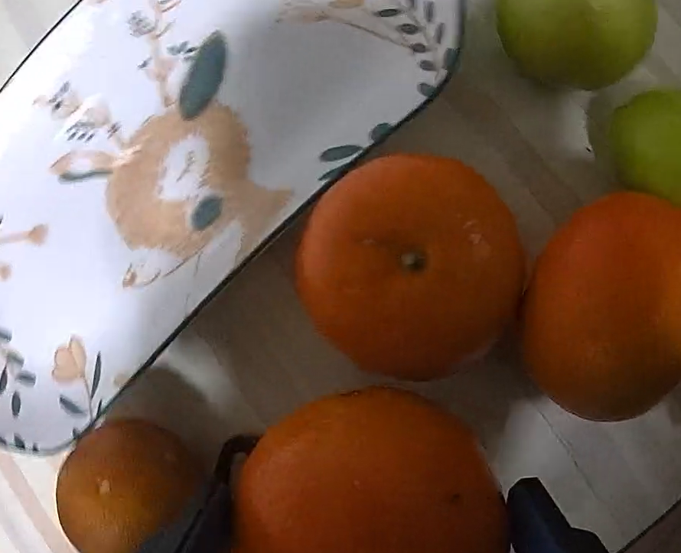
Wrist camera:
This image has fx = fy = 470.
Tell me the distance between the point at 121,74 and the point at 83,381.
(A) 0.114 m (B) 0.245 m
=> A
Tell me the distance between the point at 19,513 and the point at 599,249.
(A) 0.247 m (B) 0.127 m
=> A
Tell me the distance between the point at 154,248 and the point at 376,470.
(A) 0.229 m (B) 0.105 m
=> B
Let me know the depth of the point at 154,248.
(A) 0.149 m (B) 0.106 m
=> A
